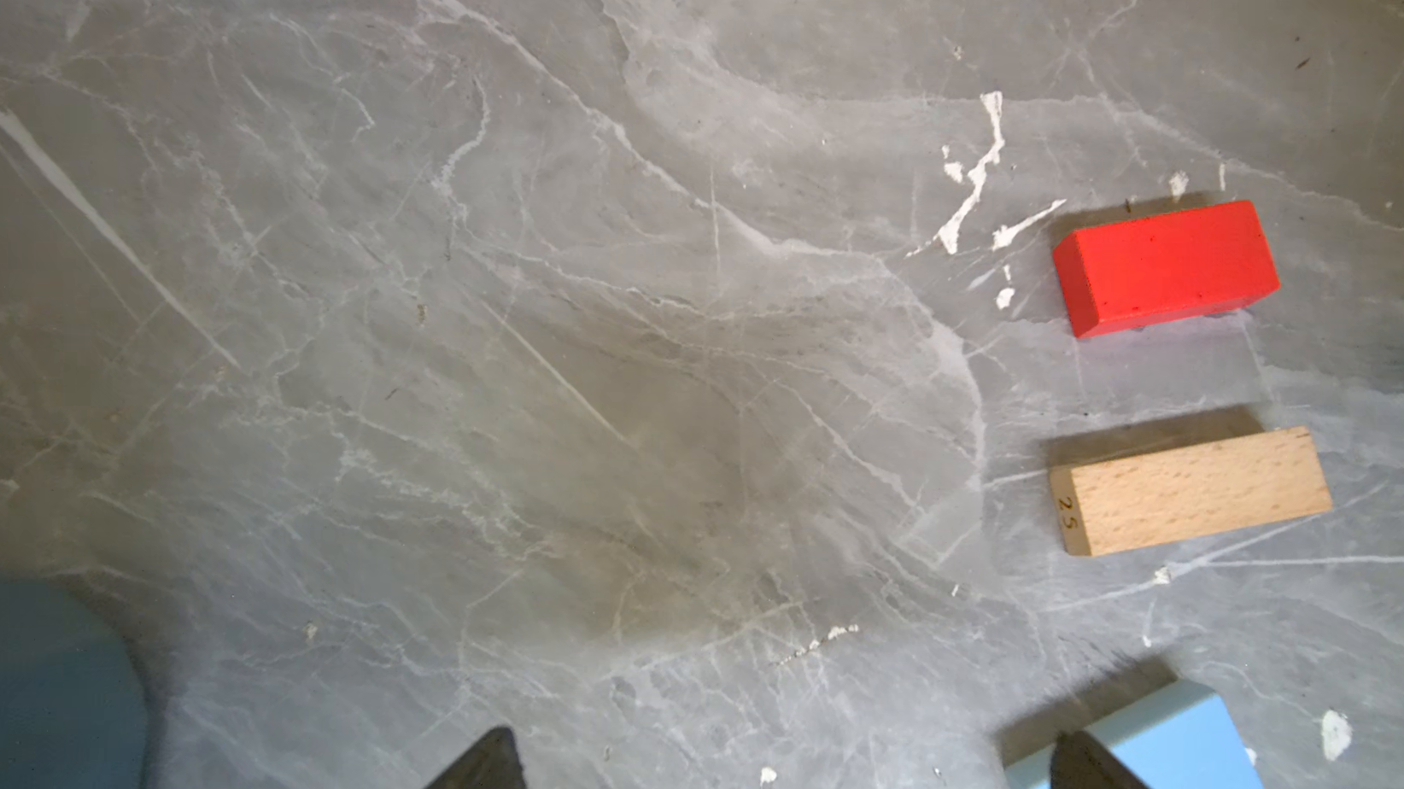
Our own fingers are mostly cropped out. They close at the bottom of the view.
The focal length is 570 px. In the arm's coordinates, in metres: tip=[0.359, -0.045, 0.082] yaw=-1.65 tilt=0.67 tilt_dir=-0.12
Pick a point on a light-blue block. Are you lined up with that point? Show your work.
Light-blue block: pixel (1175, 740)
Spot straight below the gripper: (769, 681)
Error right in the image: about 0.108 m
Error up in the image: about -0.012 m
Image right, in the arm's axes = (cos(yaw), sin(yaw)) = (cos(-1.65), sin(-1.65)) = (-0.079, -0.997)
Image up, in the arm's axes = (-sin(yaw), cos(yaw)) = (0.997, -0.079)
Move = error right * image right + error up * image up = 0.108 * (-0.079, -0.997) + (-0.012) * (0.997, -0.079) = (-0.020, -0.107) m
Target = tip + move = (0.359, -0.045) + (-0.020, -0.107) = (0.339, -0.152) m
Length of the move = sqrt((-0.020)^2 + (-0.107)^2) = 0.109 m
Lined up (within 0.02 m)? 0.109 >= 0.02, so no
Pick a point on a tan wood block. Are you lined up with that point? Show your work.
Tan wood block: pixel (1135, 502)
Spot straight below the gripper: (769, 681)
Error right in the image: about 0.105 m
Error up in the image: about 0.047 m
Image right, in the arm's axes = (cos(yaw), sin(yaw)) = (cos(-1.65), sin(-1.65)) = (-0.079, -0.997)
Image up, in the arm's axes = (-sin(yaw), cos(yaw)) = (0.997, -0.079)
Move = error right * image right + error up * image up = 0.105 * (-0.079, -0.997) + 0.047 * (0.997, -0.079) = (0.039, -0.108) m
Target = tip + move = (0.359, -0.045) + (0.039, -0.108) = (0.398, -0.153) m
Length of the move = sqrt(0.039^2 + (-0.108)^2) = 0.115 m
Lined up (within 0.02 m)? 0.115 >= 0.02, so no
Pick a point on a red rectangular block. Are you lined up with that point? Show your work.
Red rectangular block: pixel (1169, 267)
Spot straight below the gripper: (769, 681)
Error right in the image: about 0.122 m
Error up in the image: about 0.115 m
Image right, in the arm's axes = (cos(yaw), sin(yaw)) = (cos(-1.65), sin(-1.65)) = (-0.079, -0.997)
Image up, in the arm's axes = (-sin(yaw), cos(yaw)) = (0.997, -0.079)
Move = error right * image right + error up * image up = 0.122 * (-0.079, -0.997) + 0.115 * (0.997, -0.079) = (0.105, -0.131) m
Target = tip + move = (0.359, -0.045) + (0.105, -0.131) = (0.464, -0.176) m
Length of the move = sqrt(0.105^2 + (-0.131)^2) = 0.168 m
Lined up (within 0.02 m)? 0.168 >= 0.02, so no
